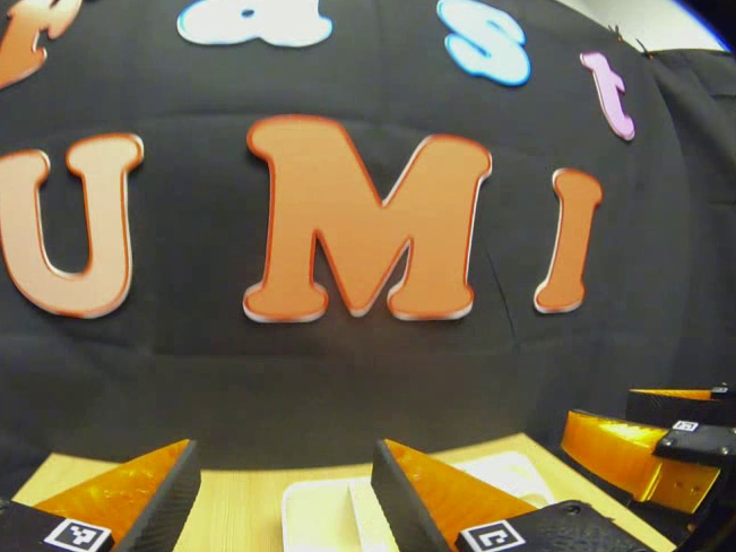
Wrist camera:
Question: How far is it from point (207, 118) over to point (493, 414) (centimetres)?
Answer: 75.7 cm

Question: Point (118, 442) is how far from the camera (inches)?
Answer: 18.1 in

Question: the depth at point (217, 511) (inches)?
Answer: 16.5 in

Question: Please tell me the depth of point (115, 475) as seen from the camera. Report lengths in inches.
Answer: 3.1 in

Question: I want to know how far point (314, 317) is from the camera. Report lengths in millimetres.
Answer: 509 mm

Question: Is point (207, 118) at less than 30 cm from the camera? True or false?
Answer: False

